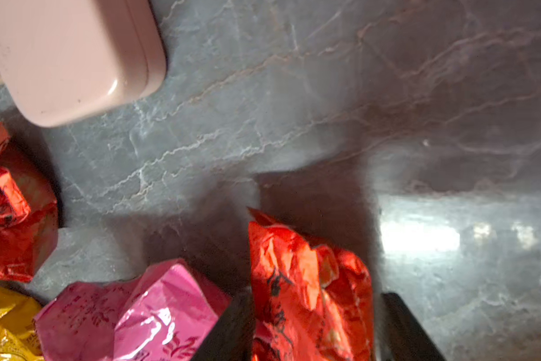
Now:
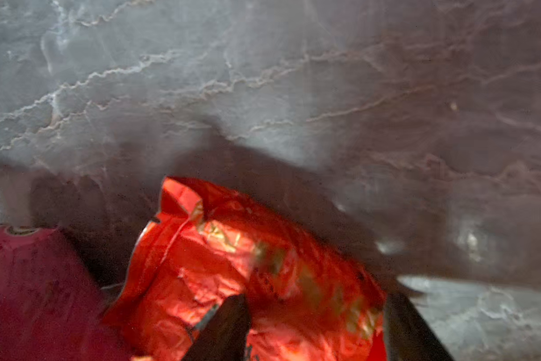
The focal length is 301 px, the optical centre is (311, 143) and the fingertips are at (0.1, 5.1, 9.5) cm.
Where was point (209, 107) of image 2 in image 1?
[249, 166]
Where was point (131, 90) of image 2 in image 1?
[193, 160]
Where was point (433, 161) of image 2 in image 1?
[418, 185]
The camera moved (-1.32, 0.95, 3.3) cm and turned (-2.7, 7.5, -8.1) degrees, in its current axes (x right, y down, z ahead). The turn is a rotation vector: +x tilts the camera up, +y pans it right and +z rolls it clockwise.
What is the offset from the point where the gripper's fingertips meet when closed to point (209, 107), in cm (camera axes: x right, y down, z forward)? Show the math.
In image 1: (249, 166)
Lens distortion: small, but non-square pixels can throw off triangulation
Depth by eye ≈ 10.7 cm
Right of the camera = (x − centre x) × depth / focal length = (209 − 311) × 10.7 / 301 = -3.6 cm
Down from the camera = (y − centre y) × depth / focal length = (107 − 143) × 10.7 / 301 = -1.3 cm
Offset = (right, down, depth) − fingertips = (-3.6, -1.3, 10.7) − (0.1, 5.1, 9.5) = (-3.7, -6.4, 1.2) cm
Between the fingers? no
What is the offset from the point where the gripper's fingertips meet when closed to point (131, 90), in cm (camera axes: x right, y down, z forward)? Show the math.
In image 1: (193, 160)
Lens distortion: small, but non-square pixels can throw off triangulation
Depth by eye ≈ 11.2 cm
Right of the camera = (x − centre x) × depth / focal length = (131 − 311) × 11.2 / 301 = -6.7 cm
Down from the camera = (y − centre y) × depth / focal length = (90 − 143) × 11.2 / 301 = -2.0 cm
Offset = (right, down, depth) − fingertips = (-6.7, -2.0, 11.2) − (0.1, 5.1, 9.5) = (-6.8, -7.1, 1.7) cm
Between the fingers? no
